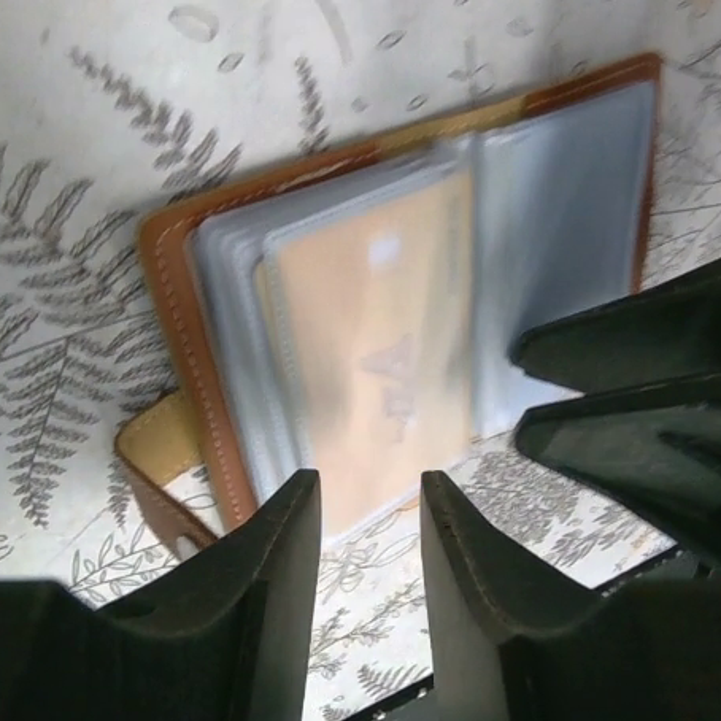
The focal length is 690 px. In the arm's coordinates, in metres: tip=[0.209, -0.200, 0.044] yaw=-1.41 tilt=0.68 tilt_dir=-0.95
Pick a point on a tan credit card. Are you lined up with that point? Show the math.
Tan credit card: pixel (367, 281)
Spot straight below the gripper: (322, 427)
Offset right in the picture ≈ 0.014 m
Offset up in the picture ≈ 0.033 m
Picture right, in the arm's axes = (cos(yaw), sin(yaw)) = (cos(-1.41), sin(-1.41)) = (0.160, -0.987)
Picture up, in the arm's axes = (-sin(yaw), cos(yaw)) = (0.987, 0.160)
Move = offset right * picture right + offset up * picture up = 0.014 * (0.160, -0.987) + 0.033 * (0.987, 0.160) = (0.035, -0.009) m
Goal = tip + move = (0.209, -0.200) + (0.035, -0.009) = (0.244, -0.209) m
Distance to move = sqrt(0.035^2 + (-0.009)^2) = 0.036 m
Lined up (within 0.02 m)? 0.036 >= 0.02, so no
